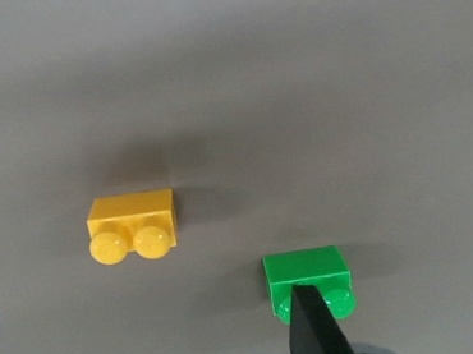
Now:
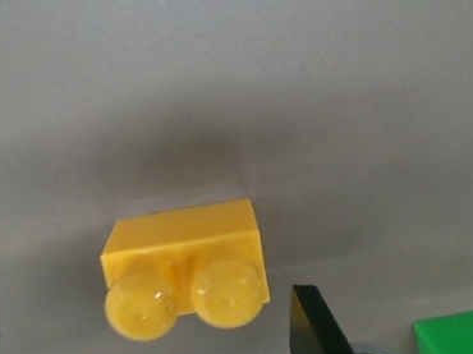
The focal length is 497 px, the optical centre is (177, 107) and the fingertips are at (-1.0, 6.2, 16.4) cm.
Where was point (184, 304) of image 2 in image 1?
[130, 246]
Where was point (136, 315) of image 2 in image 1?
[105, 252]
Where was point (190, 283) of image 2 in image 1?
[134, 236]
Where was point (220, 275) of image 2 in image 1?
[148, 233]
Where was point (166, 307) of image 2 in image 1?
[121, 248]
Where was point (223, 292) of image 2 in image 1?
[149, 241]
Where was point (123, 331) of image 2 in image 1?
[98, 259]
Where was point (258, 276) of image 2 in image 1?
[168, 234]
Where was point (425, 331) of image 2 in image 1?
[265, 262]
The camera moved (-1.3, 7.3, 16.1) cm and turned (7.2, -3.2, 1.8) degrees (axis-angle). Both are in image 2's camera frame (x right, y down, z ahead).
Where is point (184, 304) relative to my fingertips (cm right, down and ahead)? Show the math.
Same point in image 1: (130, 246)
Lens distortion: small
With the camera's turn undone = (130, 246) rotated by (-7.2, 3.2, -1.8) degrees = (162, 317)
Disparity in x = 162 − 184 = -22 px
Pixels from centre = 162 − 177 = -15 px
Depth = (focal length × move right − pixels from centre × move ahead) / disparity = (497 × (-1.3) − (-15) × 16.1) / (-22) = (-646.1 − (-241.5)) / (-22) = -404.6 / (-22) = 18.4 cm
Right of the camera = (x − centre x) × depth / focal length = (184 − 177) × 18.4 / 497 = 0.3 cm
Down from the camera = (y − centre y) × depth / focal length = (304 − 107) × 18.4 / 497 = 7.3 cm
From the fingertips = (right, down, depth) − fingertips = (0.3, 7.3, 18.4) − (-1.0, 6.2, 16.4) = (1.3, 1.1, 2.0) cm
Between the fingers? no
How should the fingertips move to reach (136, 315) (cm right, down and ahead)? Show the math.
Same point in image 1: (105, 252)
Lens distortion: small
With the camera's turn undone = (105, 252) rotated by (-7.2, 3.2, -1.8) degrees = (136, 323)
Disparity in y = 323 − 315 = 8 px, too small to triangulate
Estimated depth ≈ 17.4 cm
Right of the camera = (x − centre x) × depth / focal length = (136 − 177) × 17.4 / 497 = -1.4 cm
Down from the camera = (y − centre y) × depth / focal length = (315 − 107) × 17.4 / 497 = 7.3 cm
From the fingertips = (right, down, depth) − fingertips = (-1.4, 7.3, 17.4) − (-1.0, 6.2, 16.4) = (-0.4, 1.1, 1.0) cm
Between the fingers? maybe
